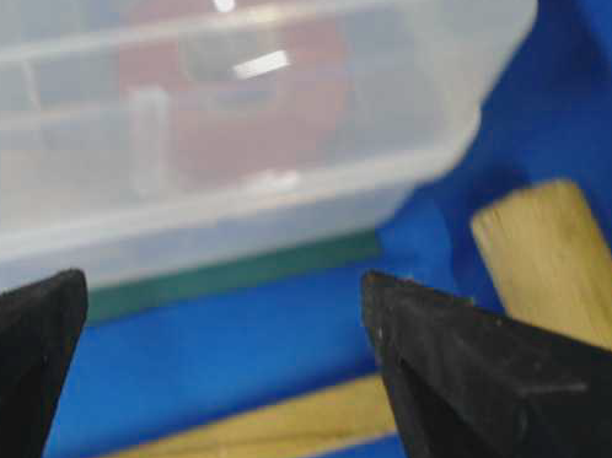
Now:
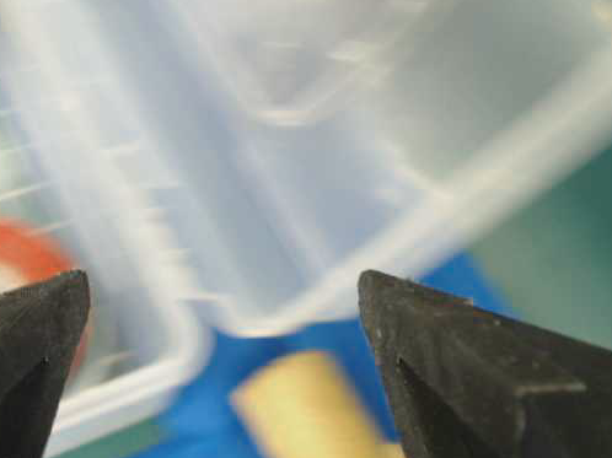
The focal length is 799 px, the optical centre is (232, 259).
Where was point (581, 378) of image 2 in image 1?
on the gripper
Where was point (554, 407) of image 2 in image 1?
on the gripper
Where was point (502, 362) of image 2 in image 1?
on the gripper
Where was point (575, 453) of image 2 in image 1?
on the gripper
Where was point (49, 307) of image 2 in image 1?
on the gripper
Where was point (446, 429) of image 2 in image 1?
on the gripper
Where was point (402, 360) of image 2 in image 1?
on the gripper
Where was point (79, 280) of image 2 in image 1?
on the gripper
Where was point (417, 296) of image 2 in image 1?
on the gripper
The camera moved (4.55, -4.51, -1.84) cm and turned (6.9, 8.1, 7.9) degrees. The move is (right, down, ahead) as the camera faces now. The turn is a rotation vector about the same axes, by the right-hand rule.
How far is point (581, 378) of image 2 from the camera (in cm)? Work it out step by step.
Match in image 1: it moves with the camera, so can't triangulate
Depth: about 9.1 cm
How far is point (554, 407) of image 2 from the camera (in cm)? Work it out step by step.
Match in image 1: it moves with the camera, so can't triangulate
Depth: about 8.3 cm
